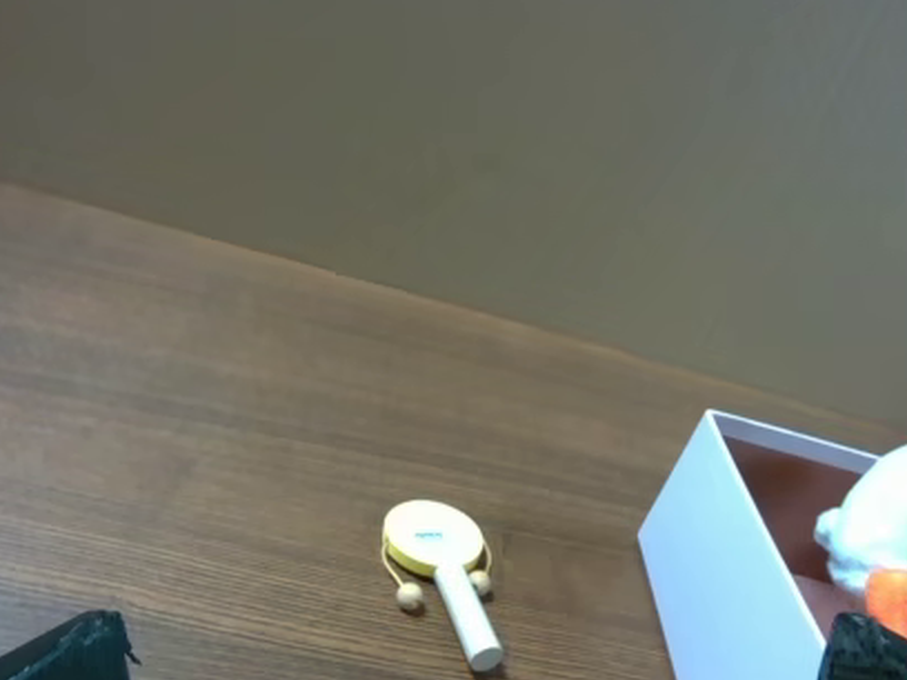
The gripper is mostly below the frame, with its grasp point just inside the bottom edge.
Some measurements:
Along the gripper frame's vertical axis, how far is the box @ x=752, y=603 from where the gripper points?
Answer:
down 12.6 cm
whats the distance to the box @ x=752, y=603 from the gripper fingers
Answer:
22.1 cm
